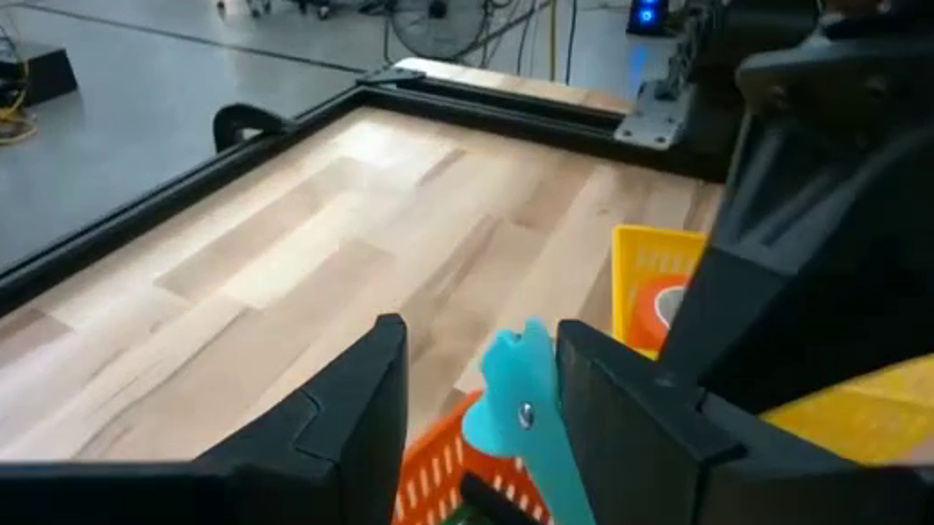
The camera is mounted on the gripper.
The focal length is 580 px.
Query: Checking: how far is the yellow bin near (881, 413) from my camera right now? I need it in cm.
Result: 24.1
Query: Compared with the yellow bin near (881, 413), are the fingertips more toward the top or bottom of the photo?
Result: top
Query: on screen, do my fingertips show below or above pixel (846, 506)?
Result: above
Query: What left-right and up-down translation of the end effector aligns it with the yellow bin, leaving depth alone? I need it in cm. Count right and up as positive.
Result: +17.8, -9.4
